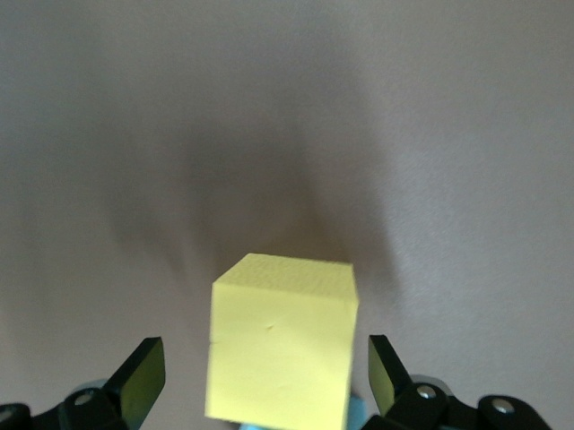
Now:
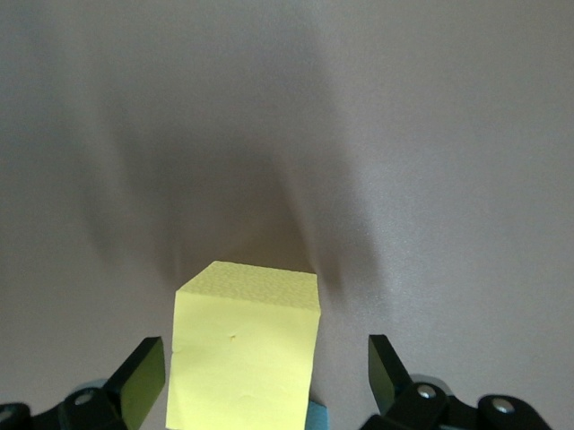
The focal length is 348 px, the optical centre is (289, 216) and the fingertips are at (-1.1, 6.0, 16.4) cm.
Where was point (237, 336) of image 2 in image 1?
[274, 327]
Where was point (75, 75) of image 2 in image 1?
[112, 73]
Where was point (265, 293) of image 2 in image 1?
[301, 284]
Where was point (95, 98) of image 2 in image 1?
[131, 96]
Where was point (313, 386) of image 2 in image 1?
[349, 378]
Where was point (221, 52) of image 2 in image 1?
[251, 43]
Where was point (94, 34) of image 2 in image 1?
[129, 32]
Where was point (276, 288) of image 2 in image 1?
[312, 279]
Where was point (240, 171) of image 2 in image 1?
[273, 163]
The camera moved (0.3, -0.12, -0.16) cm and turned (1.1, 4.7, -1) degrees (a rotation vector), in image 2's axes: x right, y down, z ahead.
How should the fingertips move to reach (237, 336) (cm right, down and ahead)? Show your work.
In image 1: (274, 327)
Lens distortion: small
With the camera's turn undone = (274, 327) rotated by (-1.1, -4.7, 1) degrees = (243, 335)
Parallax in x = 243 - 237 = 6 px, too small to triangulate
Depth by eye ≈ 13.9 cm
Right of the camera = (x - centre x) * depth / focal length = (237 - 289) * 13.9 / 348 = -2.1 cm
Down from the camera = (y - centre y) * depth / focal length = (336 - 216) * 13.9 / 348 = 4.8 cm
From the fingertips = (right, down, depth) - fingertips = (-2.1, 4.8, 13.9) - (-1.1, 6.0, 16.4) = (-1.0, -1.2, -2.5) cm
Would closing now pinch that exact spot? maybe
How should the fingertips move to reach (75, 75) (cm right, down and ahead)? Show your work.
In image 1: (112, 73)
Lens distortion: small
With the camera's turn undone = (112, 73) rotated by (-1.1, -4.7, 1) degrees = (79, 71)
Parallax in x = 79 - 75 = 4 px, too small to triangulate
Depth by eye ≈ 19.5 cm
Right of the camera = (x - centre x) * depth / focal length = (75 - 289) * 19.5 / 348 = -12.0 cm
Down from the camera = (y - centre y) * depth / focal length = (75 - 216) * 19.5 / 348 = -7.9 cm
From the fingertips = (right, down, depth) - fingertips = (-12.0, -7.9, 19.5) - (-1.1, 6.0, 16.4) = (-10.9, -13.9, 3.1) cm
Would closing now pinch that exact spot? no
